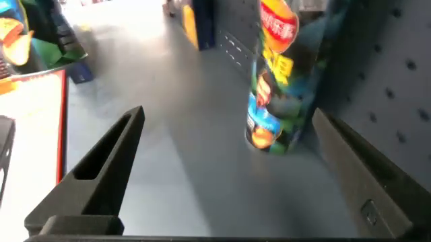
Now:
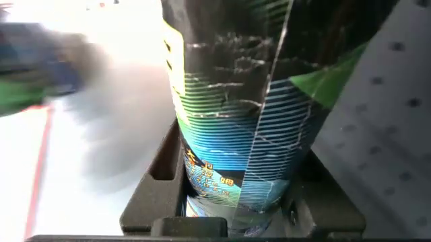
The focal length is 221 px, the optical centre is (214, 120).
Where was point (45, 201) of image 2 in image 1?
[73, 160]
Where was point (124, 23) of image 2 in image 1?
[125, 21]
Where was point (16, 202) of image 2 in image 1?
[50, 161]
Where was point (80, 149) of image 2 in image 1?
[97, 124]
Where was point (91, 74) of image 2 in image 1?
[100, 65]
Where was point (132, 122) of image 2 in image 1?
[138, 103]
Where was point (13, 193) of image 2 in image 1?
[46, 155]
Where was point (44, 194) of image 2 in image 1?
[72, 156]
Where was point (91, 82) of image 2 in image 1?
[100, 71]
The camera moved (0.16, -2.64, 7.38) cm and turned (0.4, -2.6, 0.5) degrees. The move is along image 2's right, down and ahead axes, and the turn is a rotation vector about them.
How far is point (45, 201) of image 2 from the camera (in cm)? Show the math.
Match in image 1: (73, 160)
Lens distortion: small
With the camera's turn undone = (73, 160) rotated by (-0.4, 2.6, -0.5) degrees = (87, 162)
Shift in x = 87 - 45 = 42 px
Pixels from centre = 87 - 214 = -127 px
Depth = (focal length * move right - pixels from centre * move ahead) / shift = (221 * 0.16 - (-127) * 7.38) / 42 = (35.36 - (-937.26)) / 42 = 972.62 / 42 = 23.2 cm
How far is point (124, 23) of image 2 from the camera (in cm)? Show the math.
Match in image 1: (125, 21)
Lens distortion: small
With the camera's turn undone = (125, 21) rotated by (-0.4, 2.6, -0.5) degrees = (136, 25)
Shift in x = 136 - 124 = 12 px
Pixels from centre = 136 - 214 = -78 px
Depth = (focal length * move right - pixels from centre * move ahead) / shift = (221 * 0.16 - (-78) * 7.38) / 12 = (35.36 - (-575.64)) / 12 = 611 / 12 = 50.9 cm
